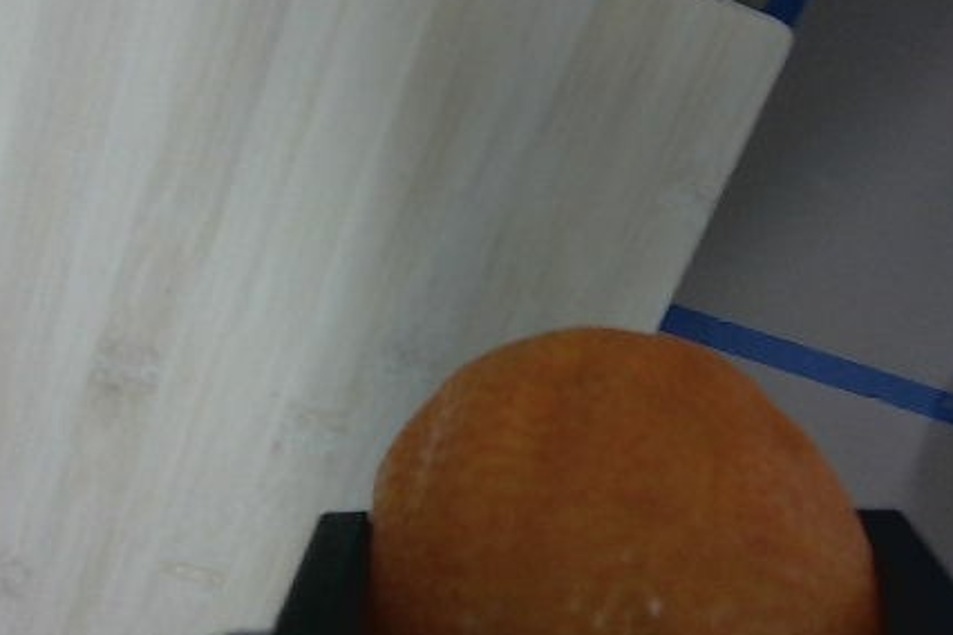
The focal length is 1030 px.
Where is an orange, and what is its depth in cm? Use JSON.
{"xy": [614, 542], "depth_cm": 12.9}
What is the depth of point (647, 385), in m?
0.152
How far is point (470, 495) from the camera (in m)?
0.138
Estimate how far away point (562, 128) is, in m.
0.281
